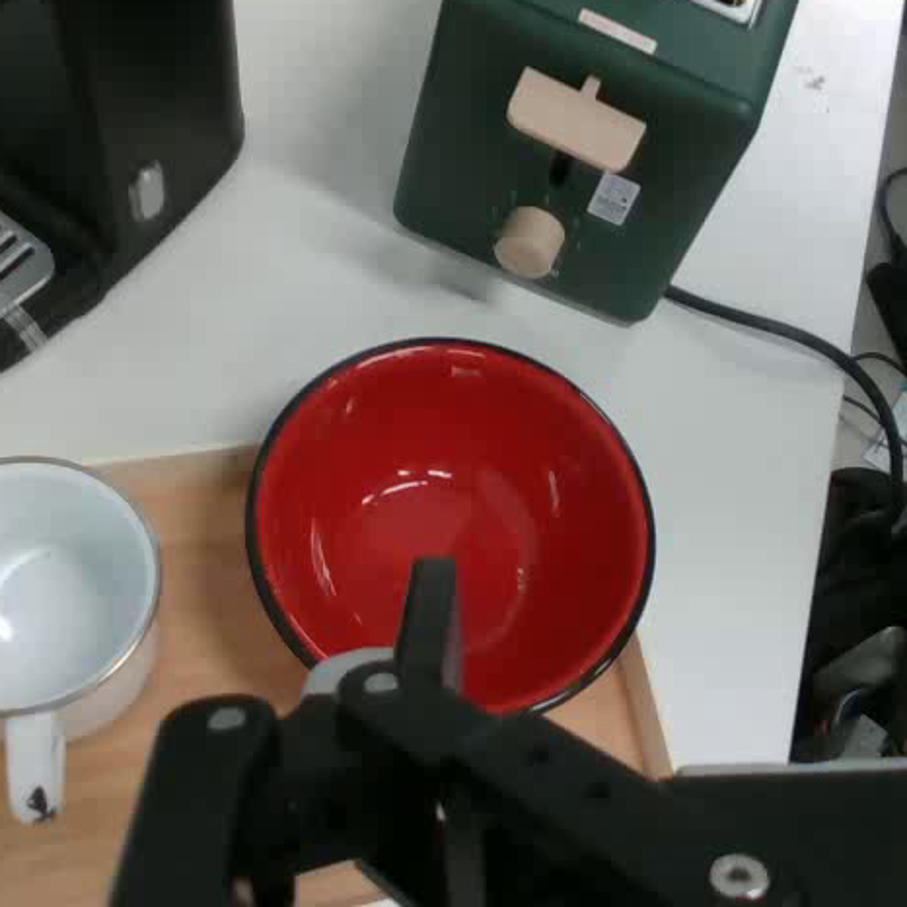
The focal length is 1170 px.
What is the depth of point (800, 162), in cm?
64.6
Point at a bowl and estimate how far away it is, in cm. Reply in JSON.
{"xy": [450, 520], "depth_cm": 50.1}
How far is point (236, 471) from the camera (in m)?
0.493
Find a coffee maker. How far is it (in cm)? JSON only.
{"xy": [69, 131], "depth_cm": 44.0}
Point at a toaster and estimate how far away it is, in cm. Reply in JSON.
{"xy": [575, 146], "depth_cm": 43.0}
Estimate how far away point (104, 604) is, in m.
0.411
